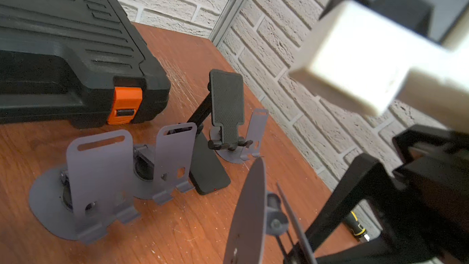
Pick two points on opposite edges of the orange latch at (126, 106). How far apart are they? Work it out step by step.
True span ~ 3.3 cm
Edge pixels: (113, 103), (138, 109)
Apparent span = sqrt((138 - 113)**2 + (109 - 103)**2) = 26 px
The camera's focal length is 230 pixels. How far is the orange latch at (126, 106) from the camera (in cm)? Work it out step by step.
Distance from the camera = focal length * true span / apparent span = 230 * 3.3 / 26 = 29.2 cm
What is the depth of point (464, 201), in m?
0.086
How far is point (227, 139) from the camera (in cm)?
30.9
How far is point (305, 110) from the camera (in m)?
0.631
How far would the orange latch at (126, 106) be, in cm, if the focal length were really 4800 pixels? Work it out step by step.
Distance from the camera = focal length * true span / apparent span = 4800 * 3.3 / 26 = 609.2 cm
